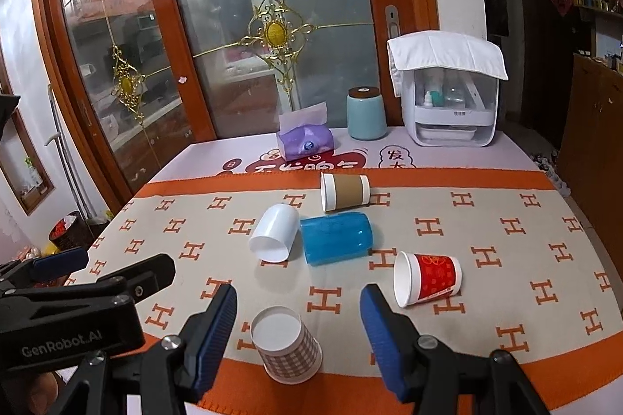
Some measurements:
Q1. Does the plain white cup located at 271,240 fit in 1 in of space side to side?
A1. No

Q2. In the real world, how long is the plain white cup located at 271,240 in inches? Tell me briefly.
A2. About 3.9 in.

